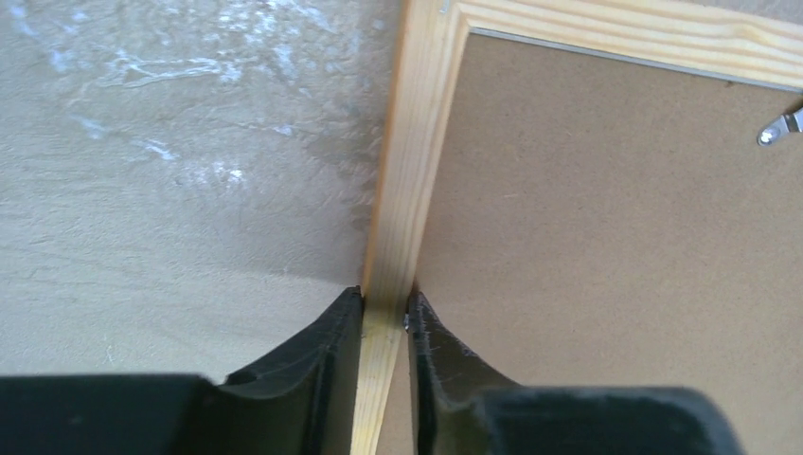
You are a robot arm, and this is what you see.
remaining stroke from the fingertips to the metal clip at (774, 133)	3.0 cm
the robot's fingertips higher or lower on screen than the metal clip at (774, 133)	lower
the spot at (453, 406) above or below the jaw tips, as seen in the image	below
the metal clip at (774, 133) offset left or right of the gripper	right 12.7 cm
